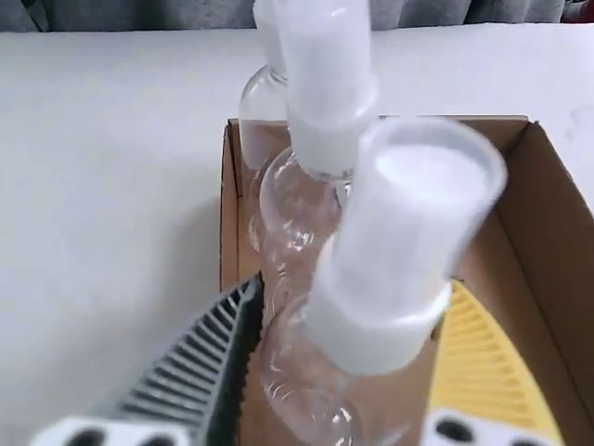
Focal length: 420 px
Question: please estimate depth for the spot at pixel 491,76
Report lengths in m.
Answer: 0.375 meters

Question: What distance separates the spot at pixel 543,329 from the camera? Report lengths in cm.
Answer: 21.3 centimeters

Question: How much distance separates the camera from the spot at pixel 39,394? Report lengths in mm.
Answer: 184 millimeters

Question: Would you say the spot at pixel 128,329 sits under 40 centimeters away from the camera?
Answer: Yes

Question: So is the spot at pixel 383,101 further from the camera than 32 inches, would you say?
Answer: No

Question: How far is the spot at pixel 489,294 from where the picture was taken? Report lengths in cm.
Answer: 23.2 centimeters

